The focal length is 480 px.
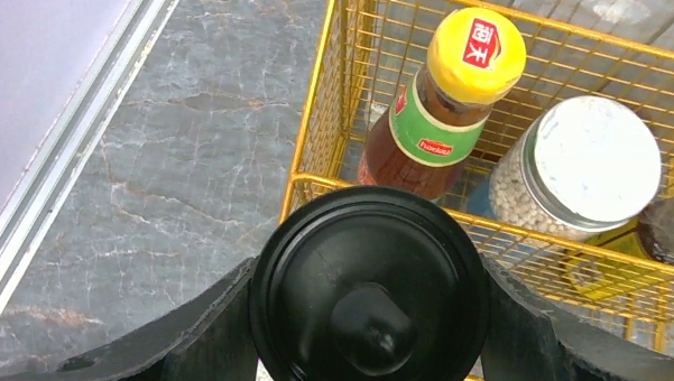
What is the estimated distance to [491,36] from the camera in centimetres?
16.4

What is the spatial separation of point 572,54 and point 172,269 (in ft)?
0.992

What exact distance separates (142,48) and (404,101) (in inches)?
12.27

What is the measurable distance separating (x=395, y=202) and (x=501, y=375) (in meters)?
0.049

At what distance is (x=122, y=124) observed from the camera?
40.4 cm

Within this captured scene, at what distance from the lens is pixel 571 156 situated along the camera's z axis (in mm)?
194

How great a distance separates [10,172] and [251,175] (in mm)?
206

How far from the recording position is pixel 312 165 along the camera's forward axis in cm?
27.3

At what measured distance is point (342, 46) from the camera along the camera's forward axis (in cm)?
24.9

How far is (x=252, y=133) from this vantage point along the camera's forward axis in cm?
39.9

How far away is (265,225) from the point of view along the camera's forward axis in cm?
37.7

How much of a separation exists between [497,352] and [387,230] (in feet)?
0.132

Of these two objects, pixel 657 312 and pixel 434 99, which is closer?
pixel 434 99

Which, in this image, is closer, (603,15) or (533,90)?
(603,15)

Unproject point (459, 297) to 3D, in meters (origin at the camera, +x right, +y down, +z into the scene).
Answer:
(0.032, 0.028, 0.122)

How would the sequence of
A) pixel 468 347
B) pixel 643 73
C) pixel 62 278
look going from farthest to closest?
pixel 62 278 > pixel 643 73 > pixel 468 347

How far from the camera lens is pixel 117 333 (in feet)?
1.166

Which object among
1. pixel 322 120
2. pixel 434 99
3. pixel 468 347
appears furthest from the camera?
pixel 322 120

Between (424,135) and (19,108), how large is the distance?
36.0 cm

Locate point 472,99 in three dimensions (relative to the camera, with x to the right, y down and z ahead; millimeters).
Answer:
(48, -32, 167)

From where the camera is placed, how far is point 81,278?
0.368m

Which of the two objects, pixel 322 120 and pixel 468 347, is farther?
pixel 322 120

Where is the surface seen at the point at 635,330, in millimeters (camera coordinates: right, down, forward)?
(228, 106, 344)
